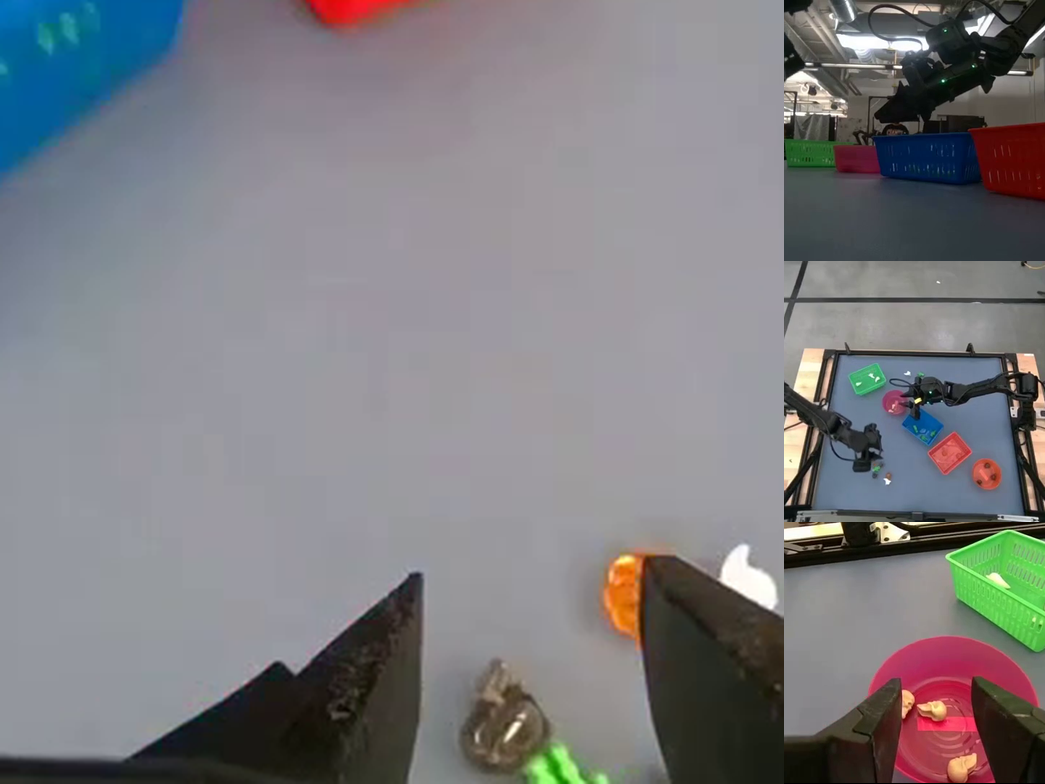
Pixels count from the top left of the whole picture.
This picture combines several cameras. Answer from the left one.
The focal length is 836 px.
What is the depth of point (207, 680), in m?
0.190
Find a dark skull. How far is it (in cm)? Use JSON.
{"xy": [503, 724], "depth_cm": 18.6}
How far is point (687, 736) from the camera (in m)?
0.087
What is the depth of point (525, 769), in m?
0.192
